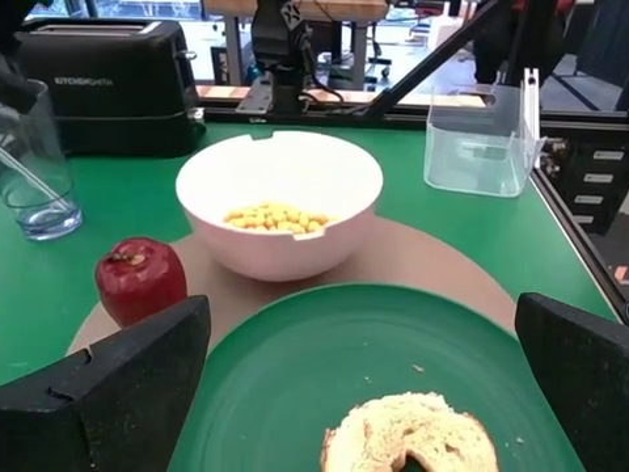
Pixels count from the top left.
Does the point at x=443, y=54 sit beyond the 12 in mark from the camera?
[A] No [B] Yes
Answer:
B
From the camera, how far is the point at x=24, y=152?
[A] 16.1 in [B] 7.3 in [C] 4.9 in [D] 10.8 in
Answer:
A
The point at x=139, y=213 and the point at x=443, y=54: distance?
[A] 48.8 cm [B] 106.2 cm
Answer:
A
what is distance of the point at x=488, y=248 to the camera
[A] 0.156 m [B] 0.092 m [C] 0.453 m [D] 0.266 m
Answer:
C
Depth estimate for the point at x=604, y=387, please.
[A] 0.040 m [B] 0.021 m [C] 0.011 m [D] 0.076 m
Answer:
D
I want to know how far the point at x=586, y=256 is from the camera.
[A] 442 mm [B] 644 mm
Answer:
A
